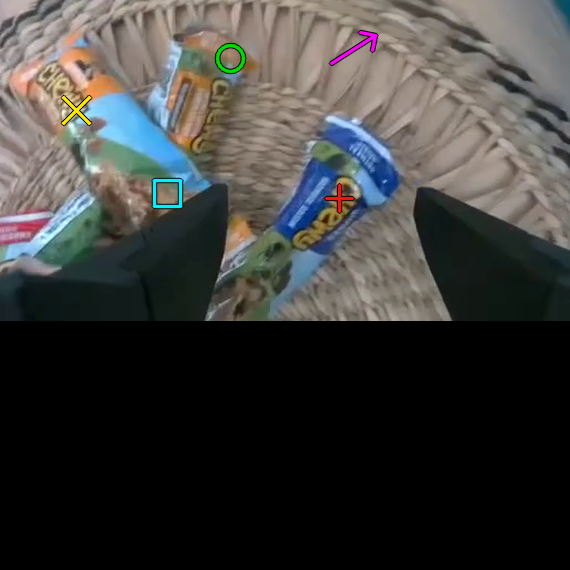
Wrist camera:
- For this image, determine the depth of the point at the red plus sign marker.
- 13.5 centimeters
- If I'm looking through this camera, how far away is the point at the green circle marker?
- 15.3 centimeters
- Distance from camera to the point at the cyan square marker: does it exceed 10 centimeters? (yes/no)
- yes
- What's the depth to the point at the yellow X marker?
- 14.9 centimeters
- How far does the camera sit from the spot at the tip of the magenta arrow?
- 15.8 centimeters
